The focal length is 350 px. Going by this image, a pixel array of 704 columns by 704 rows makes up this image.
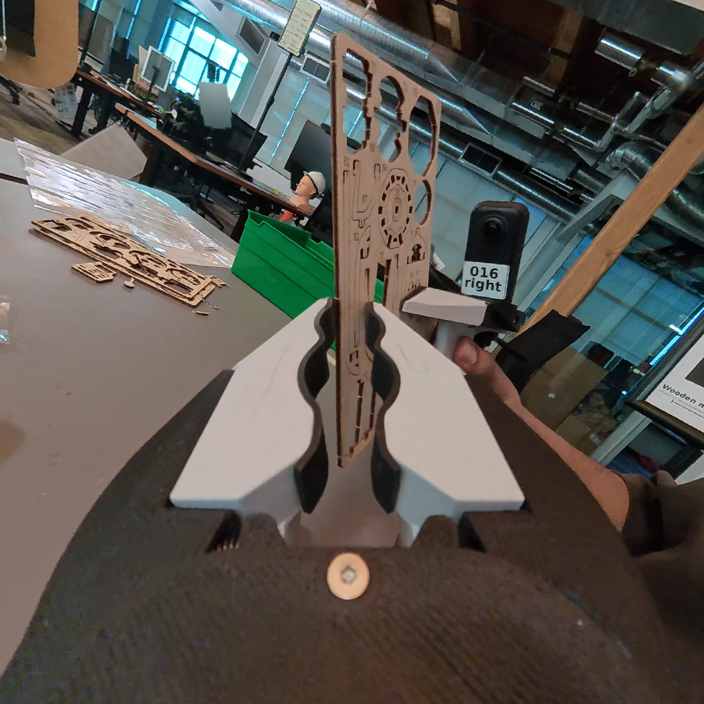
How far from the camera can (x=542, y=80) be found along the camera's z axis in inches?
147.35

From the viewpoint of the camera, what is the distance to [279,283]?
53.7 cm

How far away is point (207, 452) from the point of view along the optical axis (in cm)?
7.4

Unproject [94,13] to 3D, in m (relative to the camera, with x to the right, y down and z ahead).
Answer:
(-3.496, -4.641, 4.585)

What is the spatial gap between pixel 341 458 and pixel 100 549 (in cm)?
10.9

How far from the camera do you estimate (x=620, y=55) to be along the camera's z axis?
2107mm

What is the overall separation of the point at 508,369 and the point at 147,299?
187.7 cm

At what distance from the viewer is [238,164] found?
2.94 meters

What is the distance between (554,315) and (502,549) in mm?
2426

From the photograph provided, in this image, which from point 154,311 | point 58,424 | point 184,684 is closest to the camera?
point 184,684

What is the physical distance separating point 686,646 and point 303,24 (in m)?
3.23

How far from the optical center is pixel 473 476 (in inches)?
2.73

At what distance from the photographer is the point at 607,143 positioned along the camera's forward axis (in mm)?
3359

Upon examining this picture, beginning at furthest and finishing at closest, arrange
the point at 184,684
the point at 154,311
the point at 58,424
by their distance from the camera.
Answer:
the point at 154,311 → the point at 58,424 → the point at 184,684

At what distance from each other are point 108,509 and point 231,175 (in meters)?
2.56

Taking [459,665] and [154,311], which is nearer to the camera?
[459,665]

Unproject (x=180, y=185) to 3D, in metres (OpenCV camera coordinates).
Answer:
(-1.877, -1.858, 3.779)

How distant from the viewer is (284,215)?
3.61 metres

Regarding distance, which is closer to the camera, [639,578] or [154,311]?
[639,578]

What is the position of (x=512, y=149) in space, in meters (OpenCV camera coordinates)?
(2.187, -2.773, 4.603)

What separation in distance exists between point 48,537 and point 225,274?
442 mm

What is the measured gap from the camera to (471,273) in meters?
0.31
